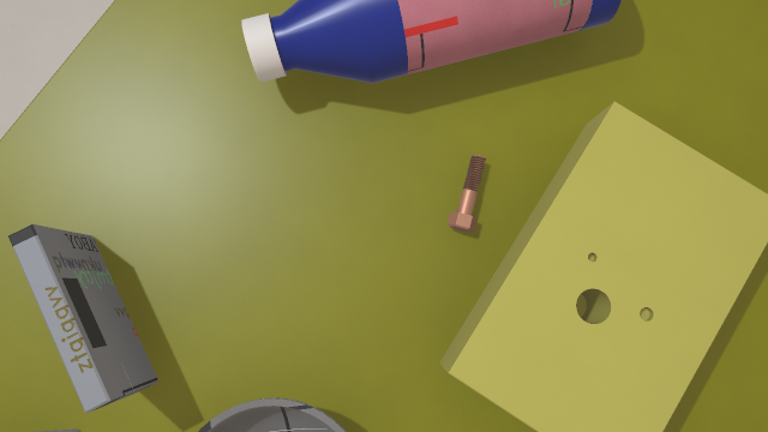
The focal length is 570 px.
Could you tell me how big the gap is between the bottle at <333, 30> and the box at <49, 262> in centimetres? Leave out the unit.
11
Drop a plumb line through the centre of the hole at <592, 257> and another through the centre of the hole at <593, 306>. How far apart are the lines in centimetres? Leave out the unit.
2
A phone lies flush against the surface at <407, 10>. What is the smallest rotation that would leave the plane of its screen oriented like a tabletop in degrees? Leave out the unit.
24
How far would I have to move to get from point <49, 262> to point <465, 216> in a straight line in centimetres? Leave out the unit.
19
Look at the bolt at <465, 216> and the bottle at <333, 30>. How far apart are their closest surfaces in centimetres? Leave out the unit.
5
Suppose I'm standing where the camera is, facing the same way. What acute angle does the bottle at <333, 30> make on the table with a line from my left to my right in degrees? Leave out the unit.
15
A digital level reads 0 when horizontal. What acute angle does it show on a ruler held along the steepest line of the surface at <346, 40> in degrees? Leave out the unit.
44
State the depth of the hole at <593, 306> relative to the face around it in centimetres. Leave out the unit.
3
